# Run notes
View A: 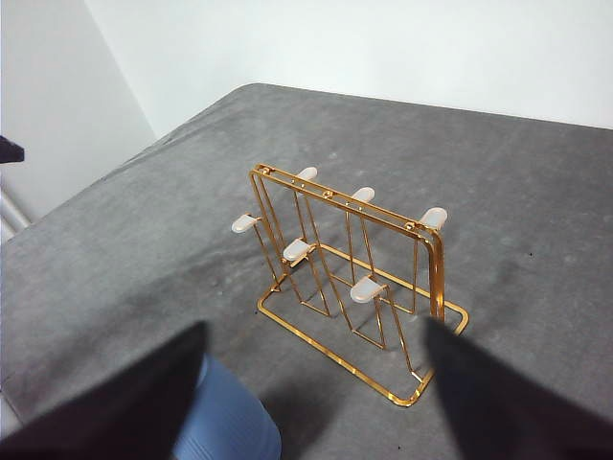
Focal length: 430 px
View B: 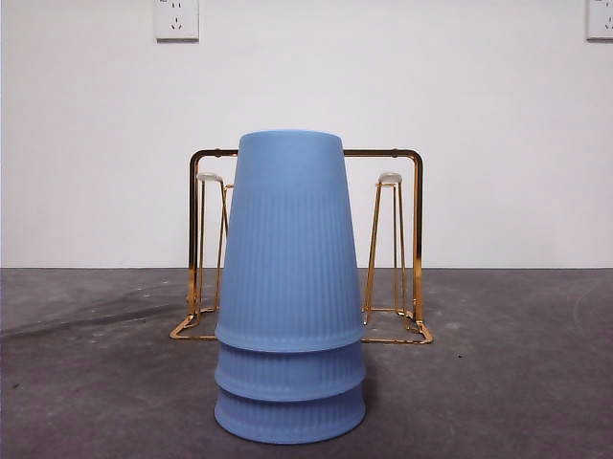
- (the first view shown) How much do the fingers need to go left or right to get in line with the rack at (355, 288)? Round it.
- About 3 cm right.
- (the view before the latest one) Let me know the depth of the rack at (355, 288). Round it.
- About 34 cm.
